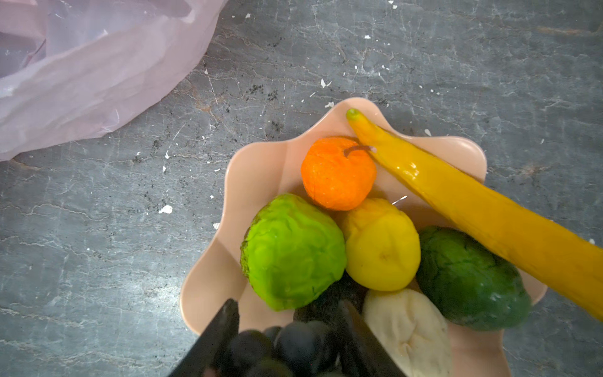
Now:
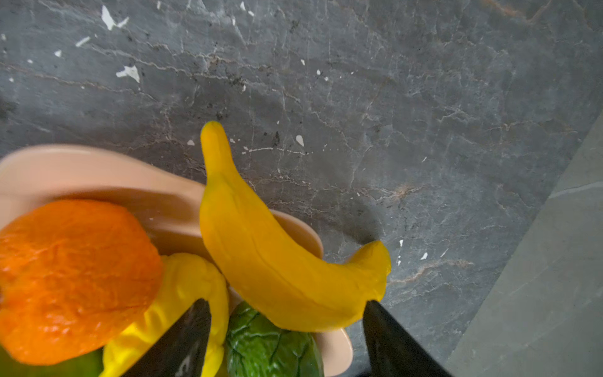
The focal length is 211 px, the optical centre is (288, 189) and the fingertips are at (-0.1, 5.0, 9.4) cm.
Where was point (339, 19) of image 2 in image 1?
[439, 61]
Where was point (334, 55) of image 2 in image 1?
[440, 80]
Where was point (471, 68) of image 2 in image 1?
[556, 70]
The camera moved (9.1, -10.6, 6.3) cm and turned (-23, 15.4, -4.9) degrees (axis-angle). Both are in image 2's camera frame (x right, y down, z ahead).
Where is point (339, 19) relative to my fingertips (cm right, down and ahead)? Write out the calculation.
Same point in image 1: (439, 61)
Lens distortion: small
Without the rotation = (439, 61) rotated by (23, -15.4, 4.9) degrees = (418, -41)
Shift in x = 418 - 339 = 79 px
Pixels from centre = 418 - 288 = 130 px
Depth = (focal length * move right - pixels from centre * move ahead) / shift = (211 * 9.1 - 130 * 6.3) / 79 = (1920.1 - 819) / 79 = 1101.1 / 79 = 13.9 cm
Right of the camera ~ 3.4 cm
Down from the camera ~ -10.5 cm
From the fingertips = (right, down, depth) - fingertips = (3.4, -10.5, 13.9) - (-0.1, 5.0, 9.4) = (3.5, -15.5, 4.5) cm
Between the fingers? no
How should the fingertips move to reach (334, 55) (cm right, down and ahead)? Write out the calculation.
Same point in image 1: (440, 80)
Lens distortion: small
Without the rotation = (440, 80) rotated by (23, -15.4, 4.9) degrees = (411, -12)
Shift in x = 411 - 334 = 77 px
Pixels from centre = 411 - 288 = 123 px
Depth = (focal length * move right - pixels from centre * move ahead) / shift = (211 * 9.1 - 123 * 6.3) / 77 = (1920.1 - 774.9) / 77 = 1145.2 / 77 = 14.9 cm
Right of the camera ~ 3.3 cm
Down from the camera ~ -8.9 cm
From the fingertips = (right, down, depth) - fingertips = (3.3, -8.9, 14.9) - (-0.1, 5.0, 9.4) = (3.4, -13.9, 5.5) cm
Between the fingers? no
